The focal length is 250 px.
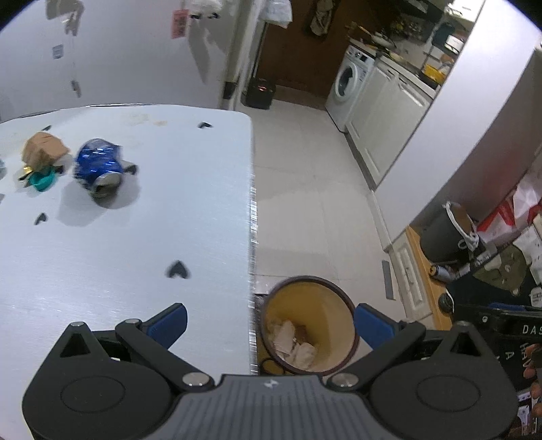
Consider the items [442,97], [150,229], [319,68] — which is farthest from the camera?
[319,68]

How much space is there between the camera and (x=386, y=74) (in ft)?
4.708

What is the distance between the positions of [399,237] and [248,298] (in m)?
1.311

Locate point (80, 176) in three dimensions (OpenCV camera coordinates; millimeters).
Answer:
(-272, -100, 275)

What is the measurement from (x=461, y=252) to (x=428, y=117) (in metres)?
0.771

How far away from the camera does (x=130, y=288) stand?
263 millimetres

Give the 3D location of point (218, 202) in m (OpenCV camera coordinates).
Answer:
(-0.078, -0.065, 0.366)

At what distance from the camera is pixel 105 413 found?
4.0cm

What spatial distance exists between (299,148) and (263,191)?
2.072 ft

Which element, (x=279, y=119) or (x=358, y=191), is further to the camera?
(x=279, y=119)

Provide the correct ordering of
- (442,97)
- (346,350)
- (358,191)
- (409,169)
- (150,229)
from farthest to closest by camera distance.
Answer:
(358,191)
(409,169)
(442,97)
(346,350)
(150,229)

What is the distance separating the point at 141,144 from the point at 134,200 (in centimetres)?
14.9

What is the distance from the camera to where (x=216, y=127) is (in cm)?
48.1

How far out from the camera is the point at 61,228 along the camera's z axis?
0.275 meters

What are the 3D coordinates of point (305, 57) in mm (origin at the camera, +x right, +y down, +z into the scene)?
(389, -2125, 2232)

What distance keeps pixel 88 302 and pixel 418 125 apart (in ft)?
5.415

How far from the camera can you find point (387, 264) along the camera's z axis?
1409mm

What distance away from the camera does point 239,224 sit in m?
0.353

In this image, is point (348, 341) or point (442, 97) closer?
point (348, 341)

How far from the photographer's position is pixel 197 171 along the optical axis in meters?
0.395

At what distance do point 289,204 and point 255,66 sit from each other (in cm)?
184.3

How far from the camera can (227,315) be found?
277 mm

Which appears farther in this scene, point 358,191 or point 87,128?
point 358,191
